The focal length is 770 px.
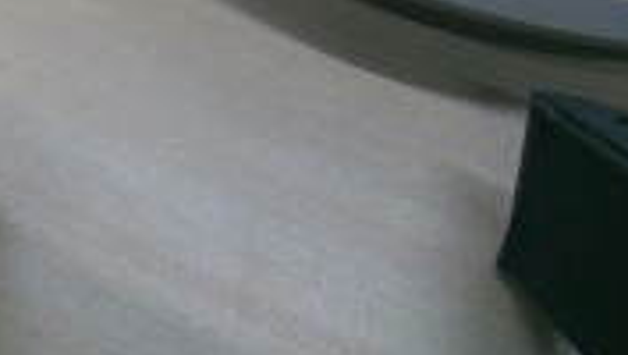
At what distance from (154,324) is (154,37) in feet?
0.146

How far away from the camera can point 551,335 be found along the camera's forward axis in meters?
0.111

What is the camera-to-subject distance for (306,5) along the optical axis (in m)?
0.125

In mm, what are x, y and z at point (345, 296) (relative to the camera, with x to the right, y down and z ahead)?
(4, 16, 108)

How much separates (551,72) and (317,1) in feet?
0.123

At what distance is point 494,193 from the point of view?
0.118m

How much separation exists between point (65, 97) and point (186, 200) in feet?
0.081

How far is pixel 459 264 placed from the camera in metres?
0.113

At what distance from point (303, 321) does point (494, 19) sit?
4.8cm

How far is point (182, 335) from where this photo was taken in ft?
0.337

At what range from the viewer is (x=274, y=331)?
105 mm

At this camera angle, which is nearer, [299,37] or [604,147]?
[604,147]

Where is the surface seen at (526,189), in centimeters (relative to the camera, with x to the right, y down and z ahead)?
(2.3, 0.1, 9.1)

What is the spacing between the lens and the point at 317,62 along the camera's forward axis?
12.1cm

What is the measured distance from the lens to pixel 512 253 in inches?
4.42

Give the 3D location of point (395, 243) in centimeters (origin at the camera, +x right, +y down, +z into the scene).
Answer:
(1.1, 0.9, 11.2)

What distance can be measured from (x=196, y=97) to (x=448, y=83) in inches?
1.53

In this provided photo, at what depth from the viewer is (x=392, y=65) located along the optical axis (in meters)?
0.123

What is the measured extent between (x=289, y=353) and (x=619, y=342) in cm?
4.0
